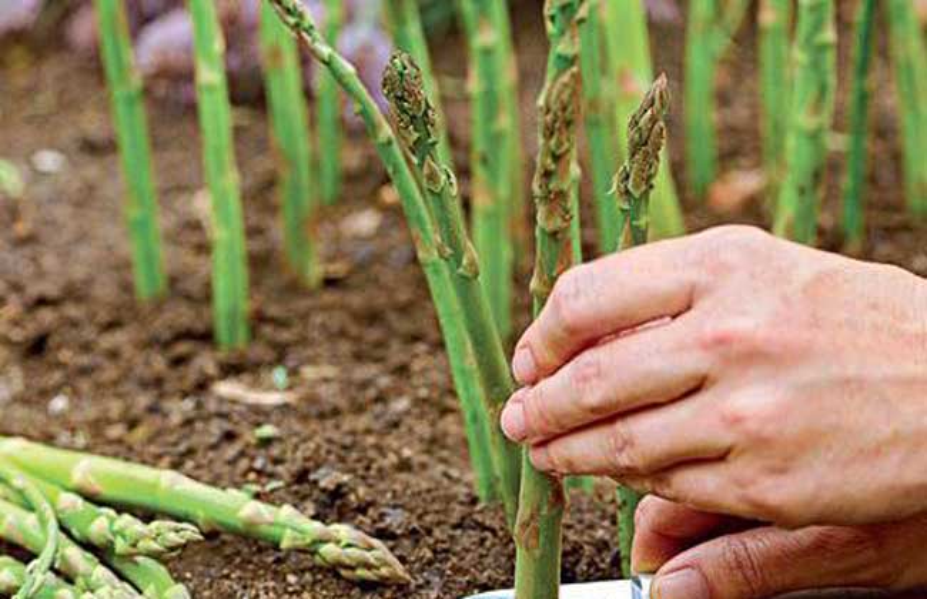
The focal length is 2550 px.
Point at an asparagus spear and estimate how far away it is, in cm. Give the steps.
Position in the image: (638, 233)
Edges: (625, 575), (659, 79)
Apparent size = √((659 - 625)² + (575 - 79)²) = 497 px
Actual size ≈ 19.0 cm
Depth = focal length · actual size / apparent size = 2550 · 19.0 / 497 = 97.5 cm
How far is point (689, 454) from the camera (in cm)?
90.0
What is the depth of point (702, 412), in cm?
89.1
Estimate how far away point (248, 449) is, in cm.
128.8
